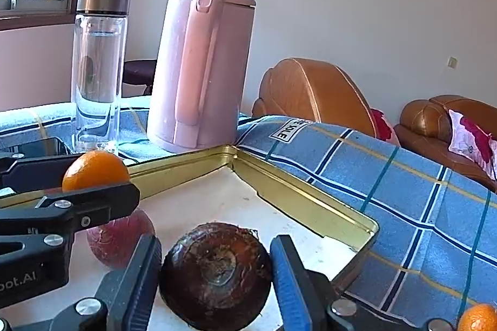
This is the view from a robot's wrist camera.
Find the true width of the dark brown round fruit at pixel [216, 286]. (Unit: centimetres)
About 3.9 centimetres.
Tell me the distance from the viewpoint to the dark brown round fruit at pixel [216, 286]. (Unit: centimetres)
About 10.5 centimetres.
